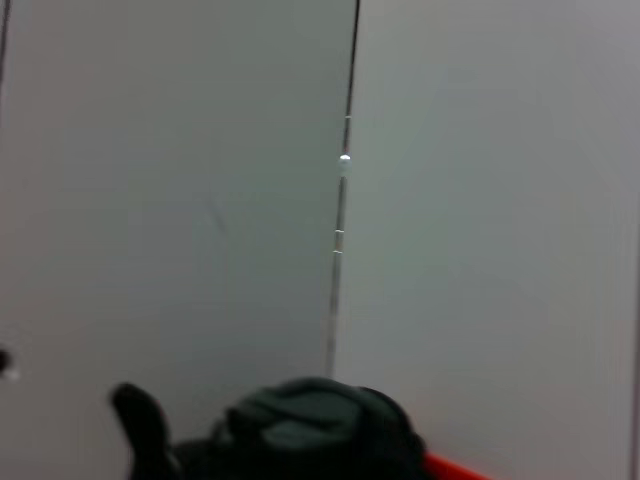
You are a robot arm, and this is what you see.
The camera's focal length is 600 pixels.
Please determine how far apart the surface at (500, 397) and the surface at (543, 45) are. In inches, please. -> approx. 13.1 inches
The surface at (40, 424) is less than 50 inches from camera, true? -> yes
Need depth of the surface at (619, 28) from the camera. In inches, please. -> approx. 20.1 inches
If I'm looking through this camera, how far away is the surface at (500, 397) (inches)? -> approx. 23.2 inches
